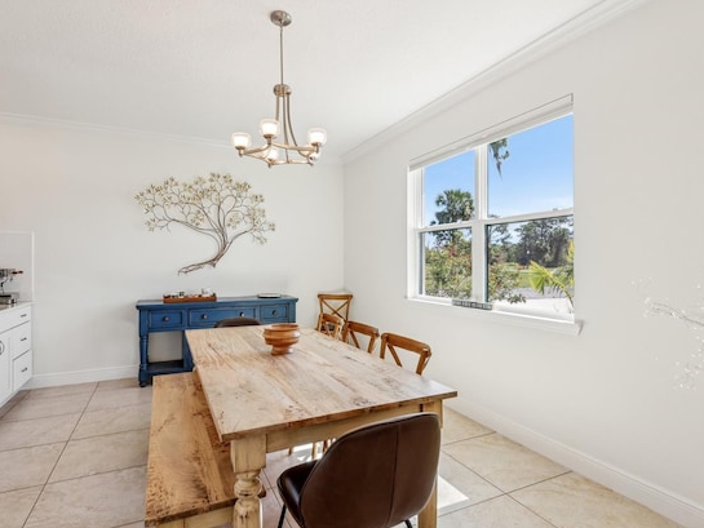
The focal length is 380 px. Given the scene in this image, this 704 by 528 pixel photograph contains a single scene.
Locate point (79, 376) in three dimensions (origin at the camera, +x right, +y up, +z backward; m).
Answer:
(-2.84, -1.17, -3.81)

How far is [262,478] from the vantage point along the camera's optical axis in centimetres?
224

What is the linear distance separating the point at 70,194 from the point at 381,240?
3337mm

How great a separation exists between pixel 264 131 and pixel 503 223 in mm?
1931

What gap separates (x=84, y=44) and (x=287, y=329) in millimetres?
2277

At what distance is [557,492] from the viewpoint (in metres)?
2.13

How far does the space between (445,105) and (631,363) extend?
2.36m

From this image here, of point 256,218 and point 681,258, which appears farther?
point 256,218

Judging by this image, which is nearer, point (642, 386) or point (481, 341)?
point (642, 386)

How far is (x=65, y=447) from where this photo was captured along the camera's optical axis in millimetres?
2518

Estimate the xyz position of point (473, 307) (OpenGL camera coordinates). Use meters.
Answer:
(0.98, -0.36, -3.11)

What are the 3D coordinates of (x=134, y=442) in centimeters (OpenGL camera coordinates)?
(-154, -126, -261)

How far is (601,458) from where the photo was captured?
87.7 inches

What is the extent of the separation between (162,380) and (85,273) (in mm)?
2118

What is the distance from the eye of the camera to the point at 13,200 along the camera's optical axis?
3567 mm

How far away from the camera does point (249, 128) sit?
3925 mm

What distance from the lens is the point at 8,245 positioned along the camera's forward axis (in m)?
3.53

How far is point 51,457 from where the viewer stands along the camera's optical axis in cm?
238

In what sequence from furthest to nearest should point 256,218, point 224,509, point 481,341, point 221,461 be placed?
point 256,218, point 481,341, point 221,461, point 224,509

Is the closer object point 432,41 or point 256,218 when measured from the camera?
point 432,41

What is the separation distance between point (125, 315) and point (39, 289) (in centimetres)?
82

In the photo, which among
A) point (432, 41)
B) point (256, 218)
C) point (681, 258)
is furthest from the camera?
point (256, 218)

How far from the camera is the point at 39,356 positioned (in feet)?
12.0
